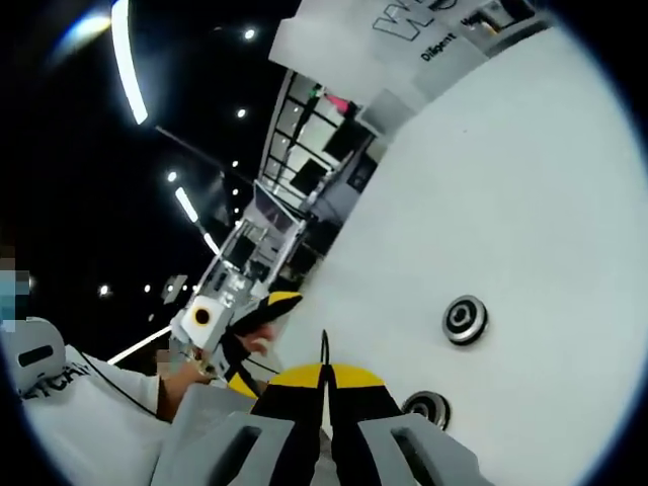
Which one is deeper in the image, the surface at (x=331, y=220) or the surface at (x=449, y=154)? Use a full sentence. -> Given the surface at (x=449, y=154) and the surface at (x=331, y=220), the farther one from the lens is the surface at (x=331, y=220).
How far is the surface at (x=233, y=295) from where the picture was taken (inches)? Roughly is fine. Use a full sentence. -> In camera coordinates, the surface at (x=233, y=295) has a depth of 208 in.
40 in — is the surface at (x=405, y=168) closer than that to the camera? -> Yes.
